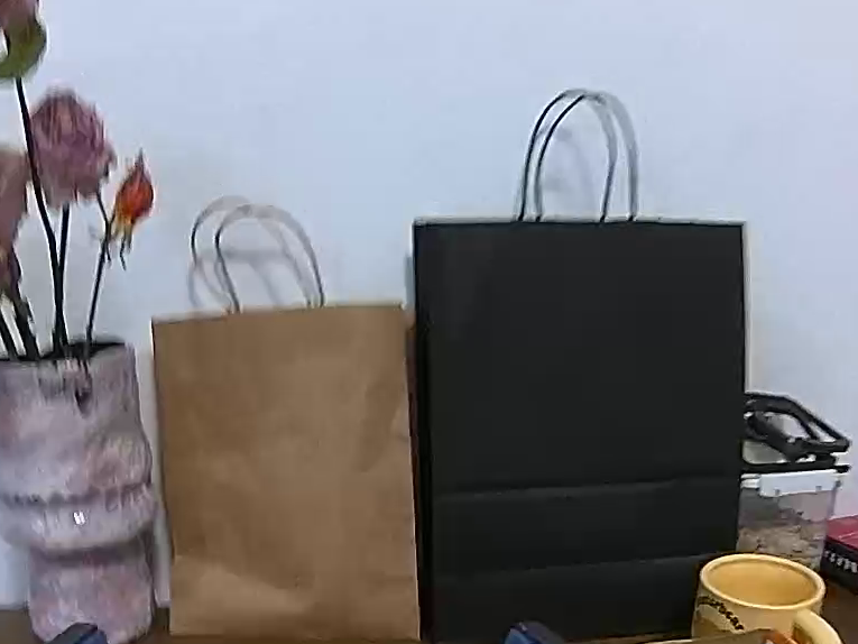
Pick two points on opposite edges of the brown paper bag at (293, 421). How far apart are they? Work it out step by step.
Actual size ≈ 20.5 cm
Edges: (160, 426), (408, 417)
Size in pixels = √((408 - 160)² + (426 - 417)²) = 248 px
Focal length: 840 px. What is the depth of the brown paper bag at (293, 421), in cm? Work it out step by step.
Depth = focal length × actual size / size in pixels = 840 × 20.5 / 248 = 69.4 cm
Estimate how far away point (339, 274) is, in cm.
69.4
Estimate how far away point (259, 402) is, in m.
0.666
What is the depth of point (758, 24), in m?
0.624
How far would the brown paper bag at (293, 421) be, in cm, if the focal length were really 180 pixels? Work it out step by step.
Depth = focal length × actual size / size in pixels = 180 × 20.5 / 248 = 14.9 cm
